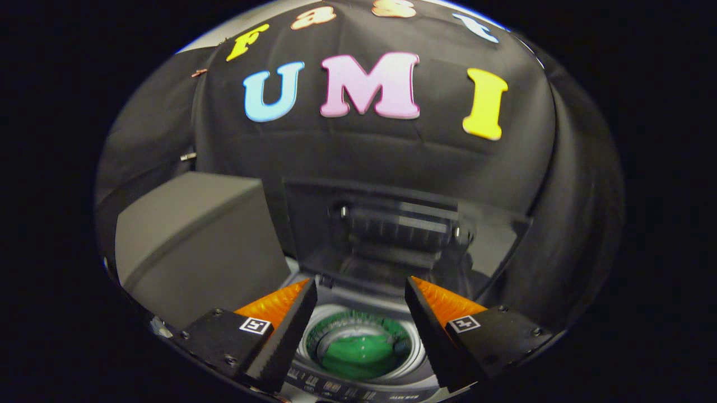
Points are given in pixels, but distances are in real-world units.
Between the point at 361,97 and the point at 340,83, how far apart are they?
12.0 cm

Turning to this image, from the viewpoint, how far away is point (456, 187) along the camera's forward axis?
2.427 ft

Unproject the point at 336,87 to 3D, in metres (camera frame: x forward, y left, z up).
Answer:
(0.605, 0.116, 0.586)

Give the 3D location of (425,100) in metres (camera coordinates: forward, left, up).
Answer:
(0.567, -0.239, 0.484)

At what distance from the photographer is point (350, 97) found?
2.048 ft

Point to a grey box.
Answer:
(190, 240)

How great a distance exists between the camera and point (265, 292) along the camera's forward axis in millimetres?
277

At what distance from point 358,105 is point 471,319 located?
802mm

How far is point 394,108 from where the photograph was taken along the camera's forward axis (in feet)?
2.032

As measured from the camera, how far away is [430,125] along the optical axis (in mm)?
625

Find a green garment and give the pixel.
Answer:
(358, 352)

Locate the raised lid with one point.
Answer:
[392,229]

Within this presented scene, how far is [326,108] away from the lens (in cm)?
67.3

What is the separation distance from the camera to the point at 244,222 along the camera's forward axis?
0.774ft

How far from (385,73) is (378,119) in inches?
9.59

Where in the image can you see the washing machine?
(358, 386)
